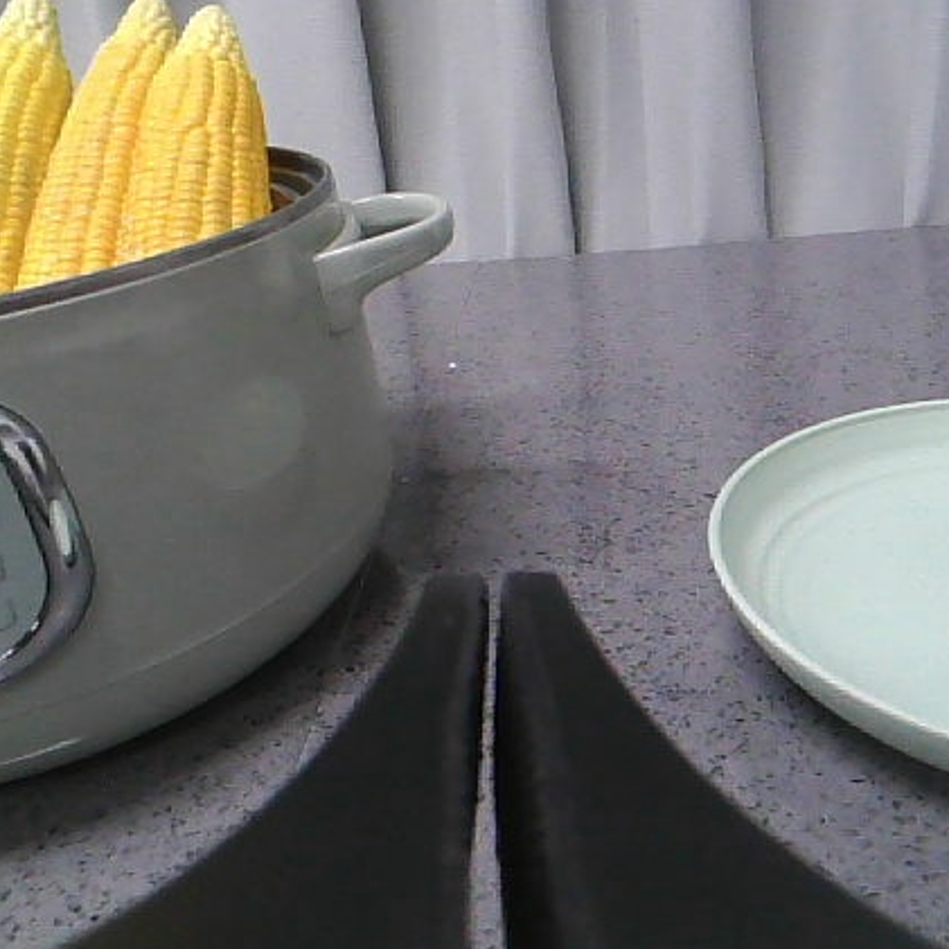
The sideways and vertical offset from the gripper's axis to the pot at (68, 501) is 9.6 cm left and 4.7 cm down.
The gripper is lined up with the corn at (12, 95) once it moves 17.0 cm left and 2.1 cm up.
